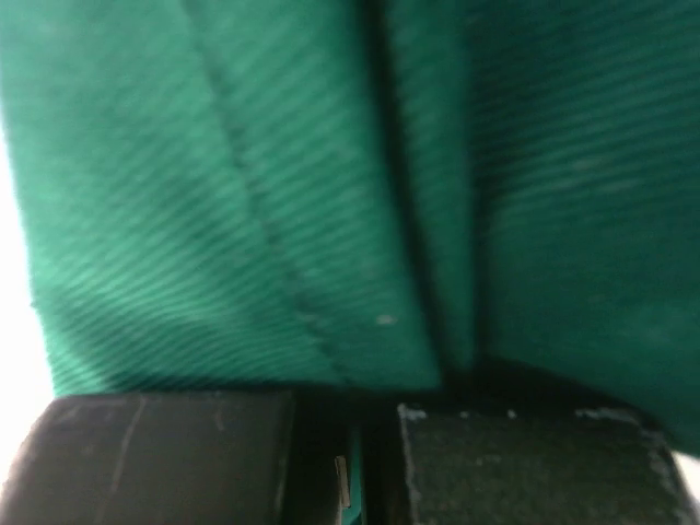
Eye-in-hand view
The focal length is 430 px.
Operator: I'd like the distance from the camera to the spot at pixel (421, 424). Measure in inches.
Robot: 1.3 in
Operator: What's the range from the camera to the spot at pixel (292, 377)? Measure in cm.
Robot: 3.5 cm
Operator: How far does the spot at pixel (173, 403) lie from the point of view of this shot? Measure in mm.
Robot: 33 mm
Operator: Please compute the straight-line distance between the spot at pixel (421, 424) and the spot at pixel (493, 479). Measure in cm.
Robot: 0.6 cm
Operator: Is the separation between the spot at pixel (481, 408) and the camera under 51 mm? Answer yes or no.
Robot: Yes
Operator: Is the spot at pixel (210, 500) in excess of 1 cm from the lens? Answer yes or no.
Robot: Yes
